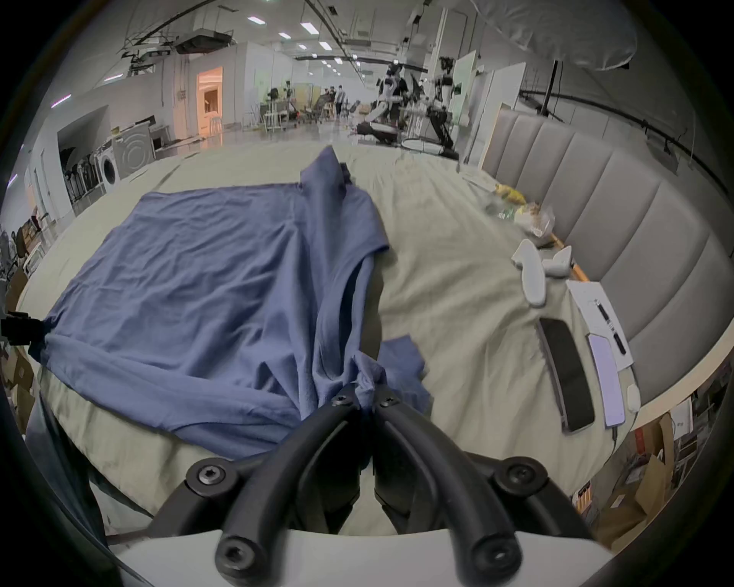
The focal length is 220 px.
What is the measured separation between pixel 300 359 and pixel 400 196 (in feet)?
1.281

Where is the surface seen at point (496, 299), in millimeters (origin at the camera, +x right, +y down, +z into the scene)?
(174, 8, 260)

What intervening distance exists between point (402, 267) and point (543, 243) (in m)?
0.410

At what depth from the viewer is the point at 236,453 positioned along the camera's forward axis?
0.109 metres

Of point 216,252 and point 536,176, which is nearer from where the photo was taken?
point 216,252

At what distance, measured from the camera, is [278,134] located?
11.722ft

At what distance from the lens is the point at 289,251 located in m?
0.252

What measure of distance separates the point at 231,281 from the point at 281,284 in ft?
0.206

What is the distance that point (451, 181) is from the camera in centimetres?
57.4

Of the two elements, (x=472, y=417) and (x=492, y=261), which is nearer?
(x=472, y=417)

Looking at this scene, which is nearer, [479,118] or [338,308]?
[338,308]

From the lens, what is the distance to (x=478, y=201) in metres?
0.489

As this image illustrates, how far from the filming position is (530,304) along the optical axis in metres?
0.268

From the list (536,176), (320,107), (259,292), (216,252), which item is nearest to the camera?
(259,292)

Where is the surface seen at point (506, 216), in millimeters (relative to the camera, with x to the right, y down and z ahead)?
(355, -196, 457)

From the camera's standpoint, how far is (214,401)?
0.120 metres

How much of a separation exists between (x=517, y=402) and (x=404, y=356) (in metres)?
0.130

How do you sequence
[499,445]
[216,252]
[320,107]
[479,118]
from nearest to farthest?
[499,445] → [216,252] → [479,118] → [320,107]

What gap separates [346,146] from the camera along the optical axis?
2.412 ft

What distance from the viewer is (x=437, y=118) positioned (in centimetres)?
185.9

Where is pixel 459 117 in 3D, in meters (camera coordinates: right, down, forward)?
(1.433, -2.741, 2.426)

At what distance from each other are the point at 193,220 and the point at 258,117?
6.995 metres

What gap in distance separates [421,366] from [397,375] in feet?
0.099
